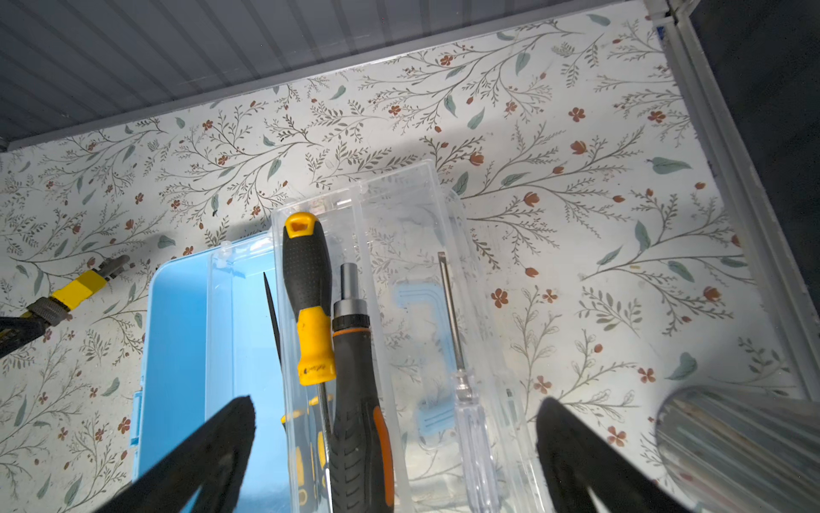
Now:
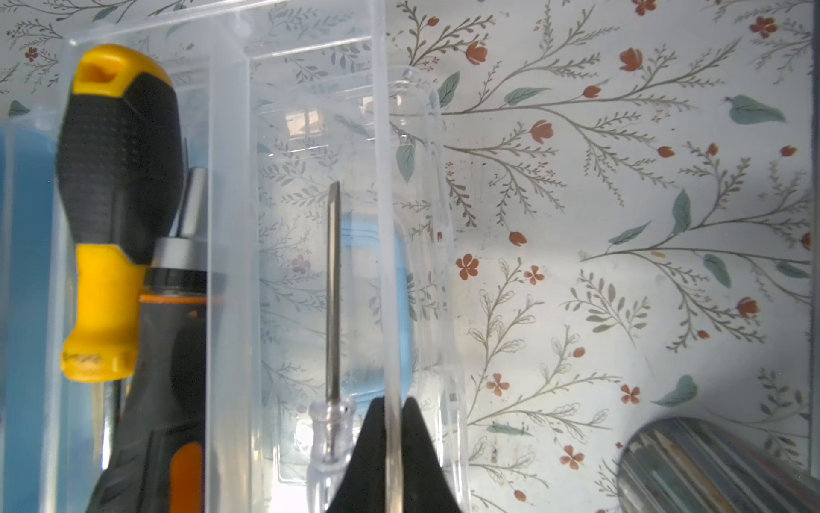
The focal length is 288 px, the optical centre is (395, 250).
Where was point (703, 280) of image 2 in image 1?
[672, 279]
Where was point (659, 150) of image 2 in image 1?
[613, 198]
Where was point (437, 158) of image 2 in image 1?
[464, 227]
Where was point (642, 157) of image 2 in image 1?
[603, 204]
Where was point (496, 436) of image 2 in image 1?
hidden
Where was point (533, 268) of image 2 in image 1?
[548, 291]
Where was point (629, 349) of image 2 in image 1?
[635, 339]
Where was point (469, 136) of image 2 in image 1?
[482, 210]
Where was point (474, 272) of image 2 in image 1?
[505, 301]
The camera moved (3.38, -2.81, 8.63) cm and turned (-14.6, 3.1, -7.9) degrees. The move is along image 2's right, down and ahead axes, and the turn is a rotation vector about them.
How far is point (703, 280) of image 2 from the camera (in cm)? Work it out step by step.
Match in image 1: (672, 279)
Lens distortion: small
Without the rotation = (672, 279) rotated by (14.6, -3.1, 7.9) degrees = (640, 241)
Shift in x = 640 - 703 = -63 px
Pixels from centre = 640 - 395 = 245 px
Depth = (focal length × move right - pixels from centre × move ahead) / shift = (288 × 3.38 - 245 × 8.63) / (-63) = (973.44 - 2114.35) / (-63) = -1140.91 / (-63) = 18.1 cm
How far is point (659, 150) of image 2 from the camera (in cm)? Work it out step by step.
Match in image 1: (613, 198)
Lens distortion: small
Without the rotation = (613, 198) rotated by (14.6, -3.1, 7.9) degrees = (613, 152)
Shift in x = 613 - 659 = -46 px
Pixels from centre = 613 - 395 = 218 px
Depth = (focal length × move right - pixels from centre × move ahead) / shift = (288 × 3.38 - 218 × 8.63) / (-46) = (973.44 - 1881.34) / (-46) = -907.9 / (-46) = 19.7 cm
